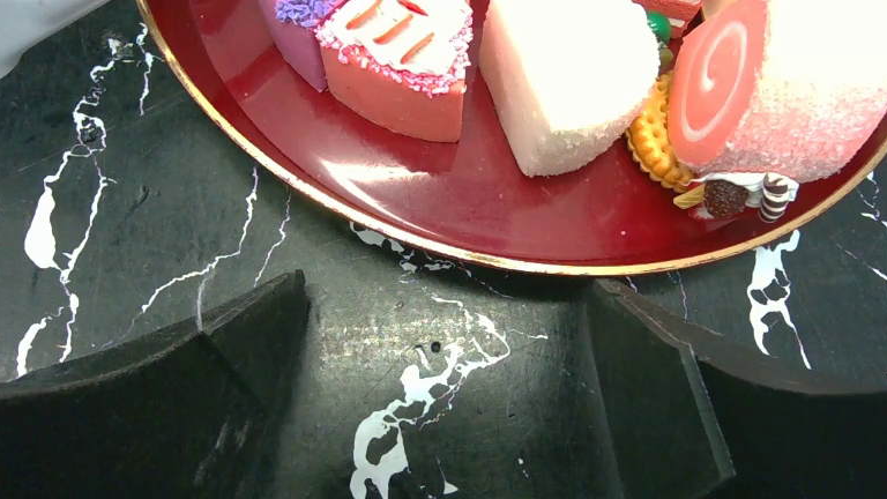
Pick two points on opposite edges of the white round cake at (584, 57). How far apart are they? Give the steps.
Real size ≈ 5.4 cm
Opposite edges: (490, 93), (651, 33)
Size in pixels = √((651 − 490)² + (93 − 33)²) = 172 px
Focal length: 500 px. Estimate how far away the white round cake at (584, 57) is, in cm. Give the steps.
Depth = focal length × real size / size in pixels = 500 × 5.4 / 172 = 15.7 cm
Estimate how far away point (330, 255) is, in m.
0.162
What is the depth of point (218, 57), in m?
0.175
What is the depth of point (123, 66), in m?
0.175
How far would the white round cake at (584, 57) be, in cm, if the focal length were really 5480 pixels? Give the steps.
Depth = focal length × real size / size in pixels = 5480 × 5.4 / 172 = 172.0 cm
